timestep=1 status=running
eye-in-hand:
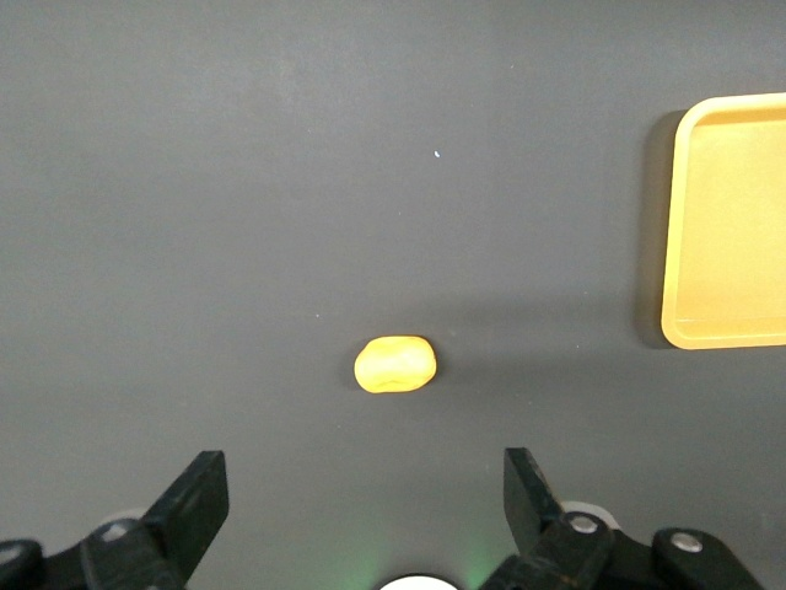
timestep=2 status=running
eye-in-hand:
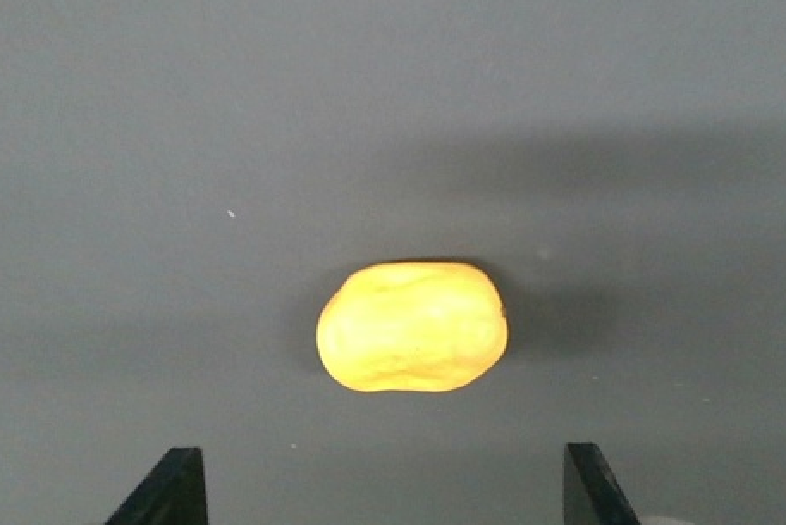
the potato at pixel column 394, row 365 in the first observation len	9.1 cm
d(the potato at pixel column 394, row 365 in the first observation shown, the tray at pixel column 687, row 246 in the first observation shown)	35.0 cm
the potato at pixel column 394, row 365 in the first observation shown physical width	6.3 cm
